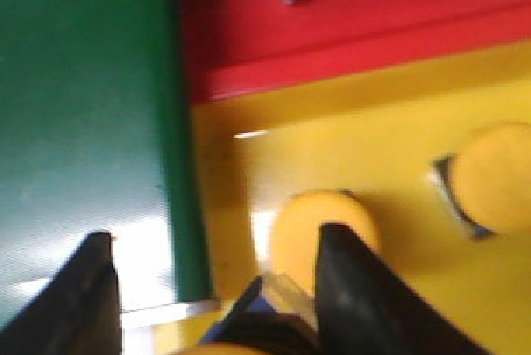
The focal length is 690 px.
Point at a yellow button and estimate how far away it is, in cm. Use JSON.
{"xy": [512, 173], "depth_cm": 23.0}
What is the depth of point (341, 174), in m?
0.312
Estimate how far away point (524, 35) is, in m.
0.280
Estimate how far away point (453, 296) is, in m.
0.294
